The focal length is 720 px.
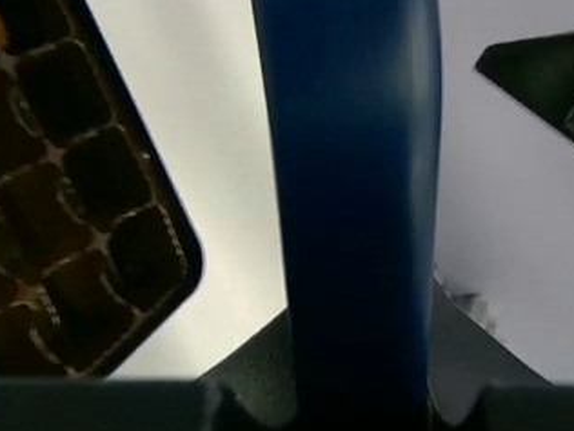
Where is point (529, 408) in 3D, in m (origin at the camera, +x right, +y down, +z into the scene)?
(0.011, 0.009, 0.033)

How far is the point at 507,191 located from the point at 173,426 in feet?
2.445

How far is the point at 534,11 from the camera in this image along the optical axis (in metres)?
0.625

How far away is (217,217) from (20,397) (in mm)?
443

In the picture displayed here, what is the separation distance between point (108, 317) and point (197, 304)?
106mm

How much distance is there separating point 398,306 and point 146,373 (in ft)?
1.208

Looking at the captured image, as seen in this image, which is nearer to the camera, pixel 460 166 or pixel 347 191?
pixel 347 191

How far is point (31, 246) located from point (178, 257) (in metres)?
0.072

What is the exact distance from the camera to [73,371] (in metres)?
0.324

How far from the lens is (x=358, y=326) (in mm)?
62

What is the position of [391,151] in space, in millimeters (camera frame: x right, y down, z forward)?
(8, -5, 51)

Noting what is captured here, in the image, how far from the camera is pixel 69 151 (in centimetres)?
34.1

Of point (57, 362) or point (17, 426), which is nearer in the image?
point (17, 426)

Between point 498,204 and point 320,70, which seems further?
point 498,204

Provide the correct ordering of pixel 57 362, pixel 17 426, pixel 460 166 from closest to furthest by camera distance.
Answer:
pixel 17 426, pixel 57 362, pixel 460 166

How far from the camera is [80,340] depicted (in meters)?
0.338

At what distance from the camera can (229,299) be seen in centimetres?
47.6

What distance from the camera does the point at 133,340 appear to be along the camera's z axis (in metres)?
0.338

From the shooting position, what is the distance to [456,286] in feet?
2.741

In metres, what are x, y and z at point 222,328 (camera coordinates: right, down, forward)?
(-0.039, 0.070, 0.465)

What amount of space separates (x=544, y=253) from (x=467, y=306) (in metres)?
0.111

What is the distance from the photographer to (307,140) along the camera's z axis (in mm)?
51

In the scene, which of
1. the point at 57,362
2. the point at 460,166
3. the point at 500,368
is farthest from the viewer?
the point at 460,166
